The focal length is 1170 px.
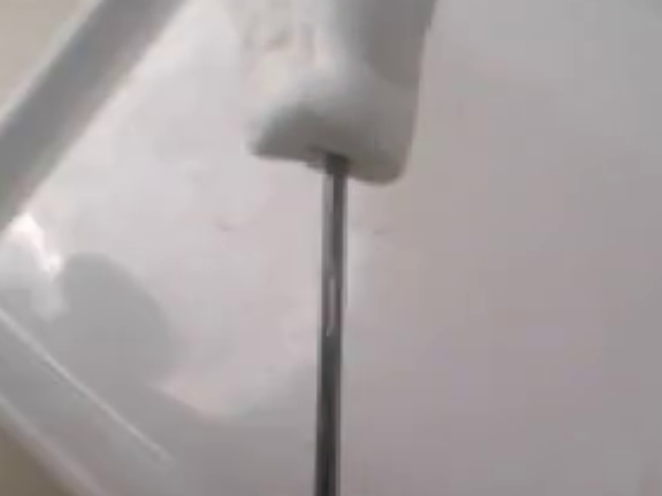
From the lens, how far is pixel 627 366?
25.7 cm

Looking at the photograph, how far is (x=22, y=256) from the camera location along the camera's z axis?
1.017ft

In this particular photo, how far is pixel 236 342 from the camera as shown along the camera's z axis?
0.285 meters

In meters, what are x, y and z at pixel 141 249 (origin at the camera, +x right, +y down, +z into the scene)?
(-0.048, 0.000, 0.300)

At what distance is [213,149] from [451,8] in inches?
2.75

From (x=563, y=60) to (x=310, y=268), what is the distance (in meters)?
0.078

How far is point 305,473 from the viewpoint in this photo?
27.0 centimetres

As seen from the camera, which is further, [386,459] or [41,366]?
[41,366]

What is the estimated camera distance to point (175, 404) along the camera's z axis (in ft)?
0.935

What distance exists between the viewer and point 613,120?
0.901 ft

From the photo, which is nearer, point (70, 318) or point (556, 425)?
point (556, 425)

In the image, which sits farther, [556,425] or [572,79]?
[572,79]

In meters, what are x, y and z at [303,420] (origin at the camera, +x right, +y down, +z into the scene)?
(-0.006, 0.041, 0.274)

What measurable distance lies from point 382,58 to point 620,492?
169 millimetres

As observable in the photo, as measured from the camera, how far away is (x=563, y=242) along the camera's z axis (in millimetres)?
269

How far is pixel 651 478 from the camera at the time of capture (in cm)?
24.9

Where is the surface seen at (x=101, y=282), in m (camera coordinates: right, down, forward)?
(-0.059, 0.009, 0.301)

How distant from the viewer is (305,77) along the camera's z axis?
0.339 feet

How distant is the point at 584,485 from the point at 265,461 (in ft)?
0.241

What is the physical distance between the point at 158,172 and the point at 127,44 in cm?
3.9

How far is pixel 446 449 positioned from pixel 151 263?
90mm
